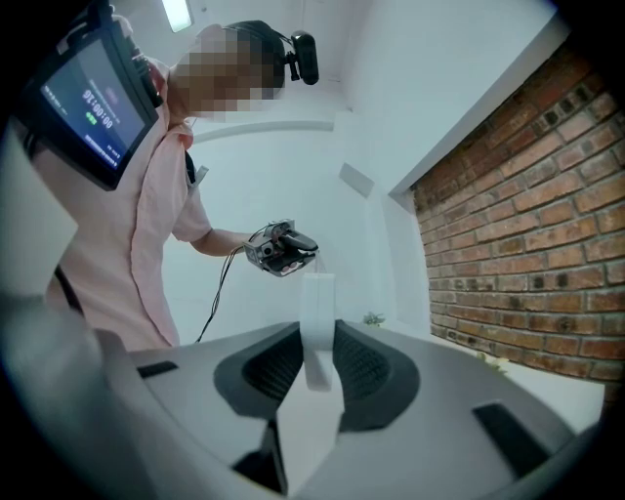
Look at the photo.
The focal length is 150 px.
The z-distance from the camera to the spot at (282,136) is 940 mm.
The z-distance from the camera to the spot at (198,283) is 706 mm.
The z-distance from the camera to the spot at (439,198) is 538 mm.
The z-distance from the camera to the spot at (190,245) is 741 mm.
